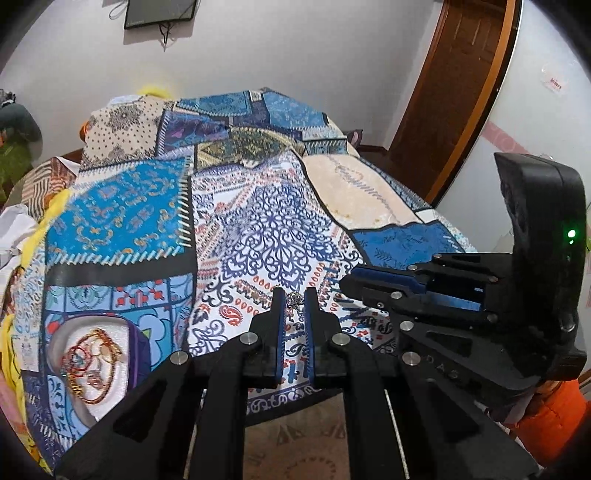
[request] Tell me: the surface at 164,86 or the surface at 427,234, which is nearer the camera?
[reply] the surface at 427,234
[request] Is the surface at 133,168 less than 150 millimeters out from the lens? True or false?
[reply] false
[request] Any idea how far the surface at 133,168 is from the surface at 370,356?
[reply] around 430 millimeters
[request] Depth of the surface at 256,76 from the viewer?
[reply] around 1170 millimeters
